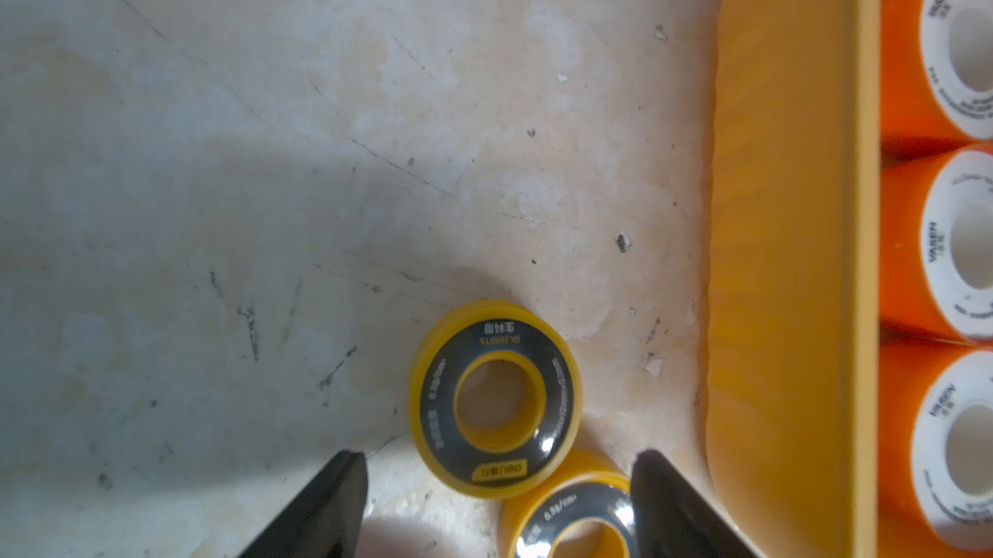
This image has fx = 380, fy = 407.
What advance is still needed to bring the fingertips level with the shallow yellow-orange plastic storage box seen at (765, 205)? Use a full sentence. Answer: Only counting the approach direction, the shallow yellow-orange plastic storage box seen at (765, 205) is forward of the fingertip plane by 1.8 inches.
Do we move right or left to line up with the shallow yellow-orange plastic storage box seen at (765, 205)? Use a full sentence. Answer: With respect to the fingers, the shallow yellow-orange plastic storage box seen at (765, 205) is located on the right.
